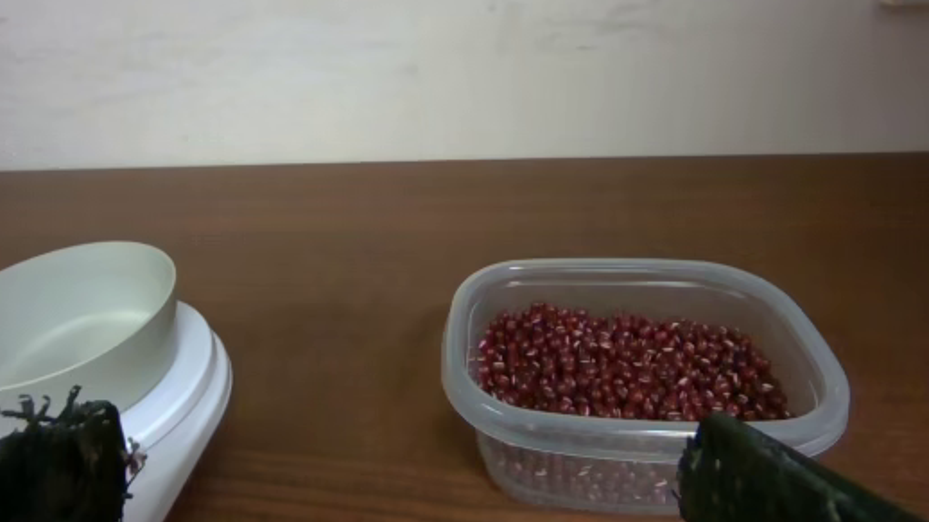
How far are the tips of the gripper jaws from the bowl located at x=61, y=323?
a) 12.5 inches
b) 23.6 inches
c) 44.3 inches
-> a)
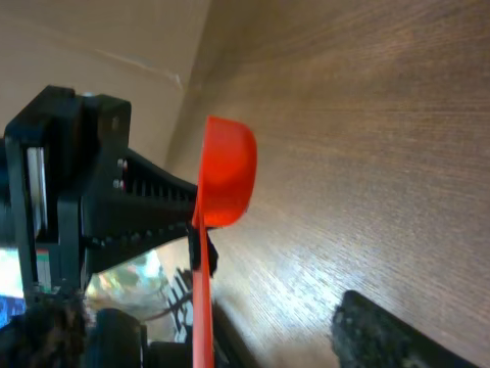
How far are the tips of the gripper jaws from the scoop located at x=228, y=169?
a) 12.3 inches
b) 2.9 inches
c) 1.4 inches
d) 6.0 inches
-> b)
